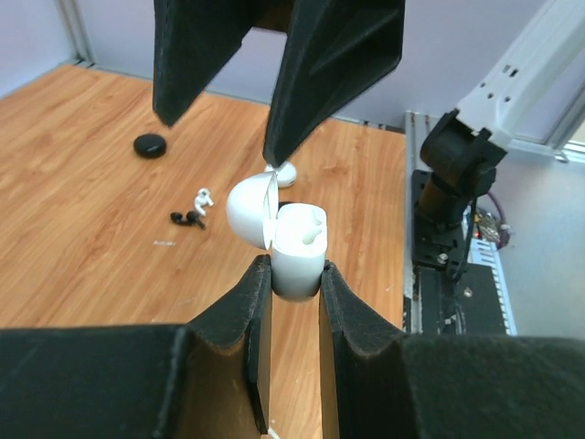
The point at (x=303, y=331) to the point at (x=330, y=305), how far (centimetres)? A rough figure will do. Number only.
2
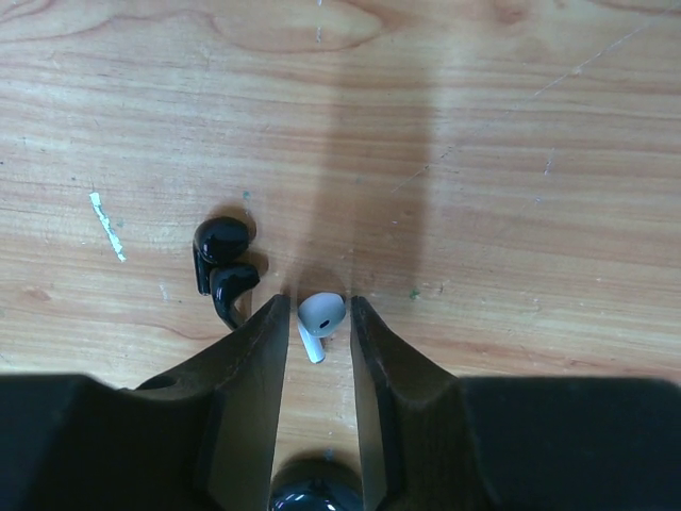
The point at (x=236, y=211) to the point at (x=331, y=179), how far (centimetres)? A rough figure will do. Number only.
3
